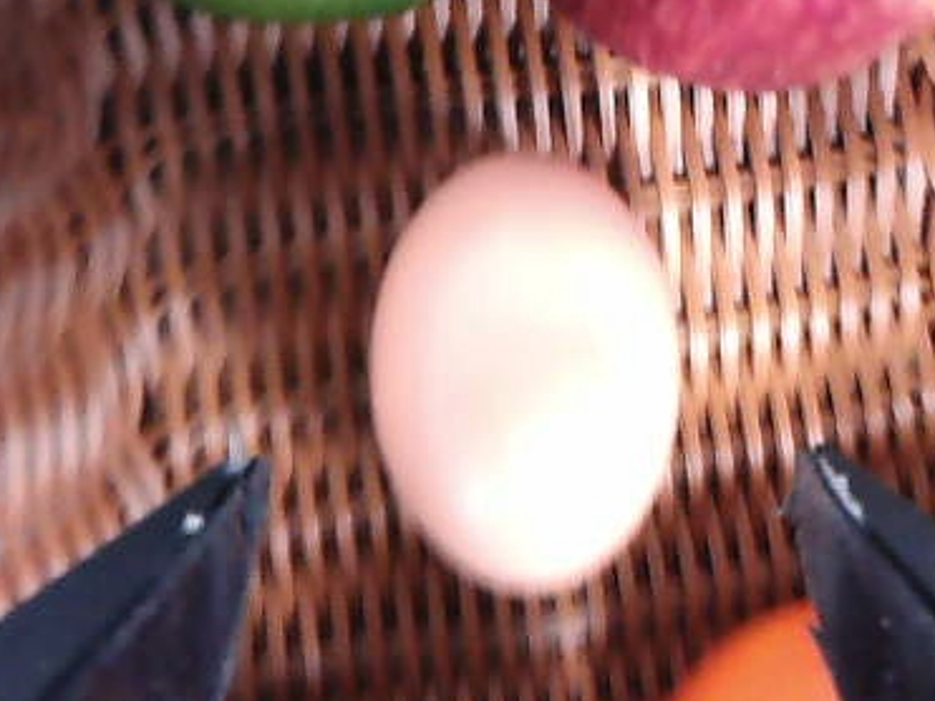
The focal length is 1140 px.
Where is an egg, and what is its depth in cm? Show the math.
Pixel: (522, 339)
Edge pixels: (525, 157), (525, 593)
Apparent size = 593 - 157 = 436 px
Actual size ~ 5.9 cm
Depth = focal length * actual size / apparent size = 1140 * 5.9 / 436 = 15.4 cm
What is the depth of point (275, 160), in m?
0.178
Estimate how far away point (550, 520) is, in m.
0.149
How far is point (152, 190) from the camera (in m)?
0.176
